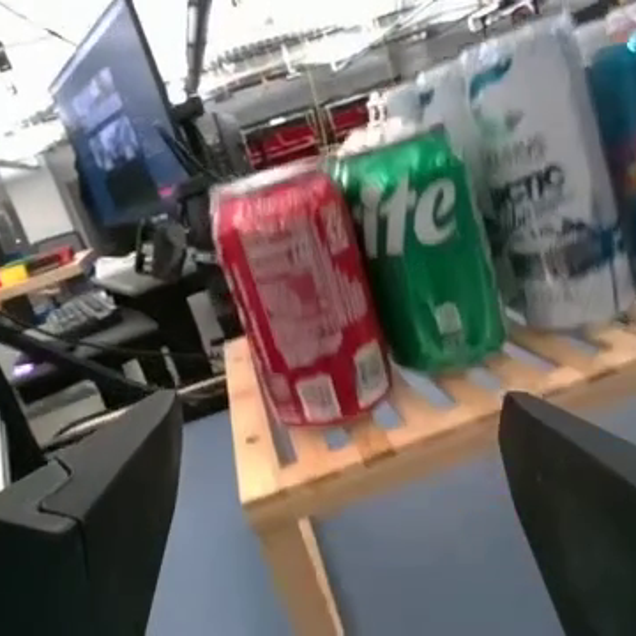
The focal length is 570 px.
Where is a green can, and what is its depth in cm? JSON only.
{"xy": [403, 179], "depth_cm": 26.2}
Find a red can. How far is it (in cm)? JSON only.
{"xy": [290, 257], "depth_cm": 25.1}
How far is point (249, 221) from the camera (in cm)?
25.0
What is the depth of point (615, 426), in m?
0.500
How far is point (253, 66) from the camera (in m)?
4.598
